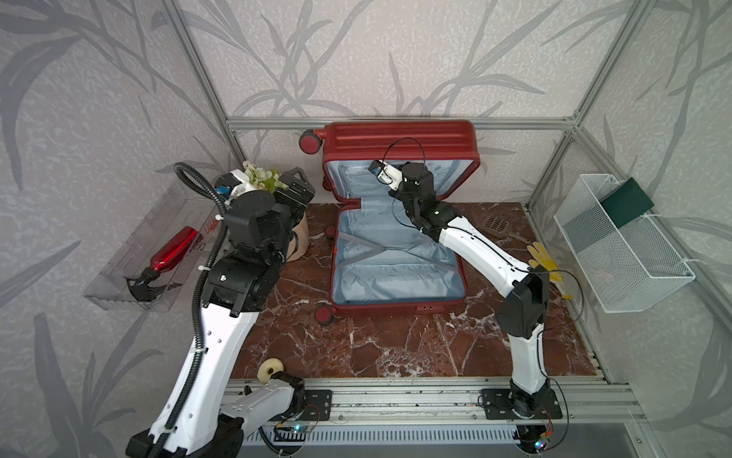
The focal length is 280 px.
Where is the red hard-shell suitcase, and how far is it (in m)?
(381, 254), 0.953 m
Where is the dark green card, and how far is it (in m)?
(625, 204), 0.744 m
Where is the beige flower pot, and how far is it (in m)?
(298, 241), 0.541 m
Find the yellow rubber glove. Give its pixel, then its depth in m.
(543, 259), 1.054 m
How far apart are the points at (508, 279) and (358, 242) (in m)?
0.594
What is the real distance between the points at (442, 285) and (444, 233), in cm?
41.6
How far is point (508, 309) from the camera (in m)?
0.518
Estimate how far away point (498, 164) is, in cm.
112.9
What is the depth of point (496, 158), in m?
1.093
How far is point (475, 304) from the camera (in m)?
0.945
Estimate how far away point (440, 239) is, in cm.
61.4
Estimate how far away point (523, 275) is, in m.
0.515
